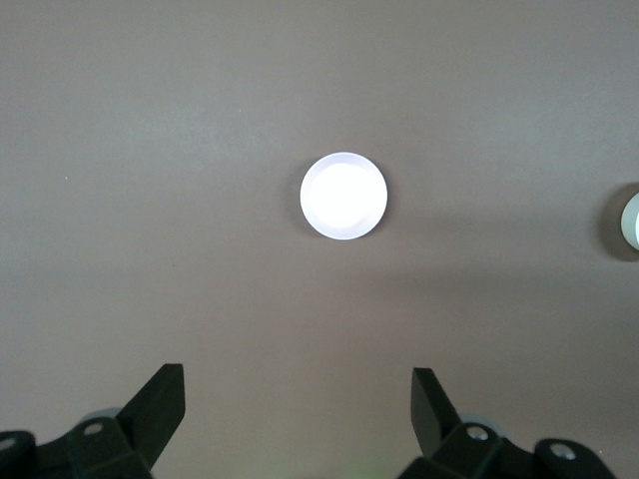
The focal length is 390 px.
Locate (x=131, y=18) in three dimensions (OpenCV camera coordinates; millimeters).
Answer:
(-270, -319, 542)

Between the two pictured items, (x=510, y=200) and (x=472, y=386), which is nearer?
(x=510, y=200)

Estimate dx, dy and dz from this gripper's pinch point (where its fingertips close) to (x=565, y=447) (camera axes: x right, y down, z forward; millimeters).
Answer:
(74, -9, -64)

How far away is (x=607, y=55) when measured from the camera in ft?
1.739

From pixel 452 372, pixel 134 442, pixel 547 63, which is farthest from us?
pixel 452 372

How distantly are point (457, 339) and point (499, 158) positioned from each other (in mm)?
283

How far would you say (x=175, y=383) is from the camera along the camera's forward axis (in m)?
0.144

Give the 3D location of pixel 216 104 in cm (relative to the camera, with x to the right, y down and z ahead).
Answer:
(-15.4, -20.2, 55.8)

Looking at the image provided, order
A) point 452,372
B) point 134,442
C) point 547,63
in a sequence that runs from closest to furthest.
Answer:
1. point 134,442
2. point 547,63
3. point 452,372

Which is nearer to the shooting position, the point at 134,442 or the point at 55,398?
the point at 134,442

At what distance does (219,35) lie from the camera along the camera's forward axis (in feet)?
1.777

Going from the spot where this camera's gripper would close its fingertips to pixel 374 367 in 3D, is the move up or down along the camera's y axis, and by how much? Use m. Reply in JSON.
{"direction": "down", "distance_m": 0.136}

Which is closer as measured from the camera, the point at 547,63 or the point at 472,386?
the point at 547,63

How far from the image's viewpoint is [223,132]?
0.565 metres

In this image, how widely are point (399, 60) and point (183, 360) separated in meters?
0.567

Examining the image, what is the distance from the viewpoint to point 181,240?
595mm

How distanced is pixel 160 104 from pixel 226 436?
54.2cm

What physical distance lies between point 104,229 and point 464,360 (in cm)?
60.1

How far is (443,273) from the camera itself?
59.0 cm

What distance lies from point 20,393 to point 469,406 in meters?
0.749

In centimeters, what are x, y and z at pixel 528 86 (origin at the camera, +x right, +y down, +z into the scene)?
(29.0, -22.2, 54.0)

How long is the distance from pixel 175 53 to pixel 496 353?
0.662m

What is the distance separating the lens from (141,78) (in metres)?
0.555

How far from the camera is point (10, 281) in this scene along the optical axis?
615 mm

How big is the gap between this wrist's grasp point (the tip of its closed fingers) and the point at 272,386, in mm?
502

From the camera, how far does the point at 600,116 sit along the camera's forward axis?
0.543m

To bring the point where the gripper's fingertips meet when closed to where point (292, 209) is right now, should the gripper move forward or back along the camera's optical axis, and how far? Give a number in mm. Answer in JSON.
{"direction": "forward", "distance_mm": 418}
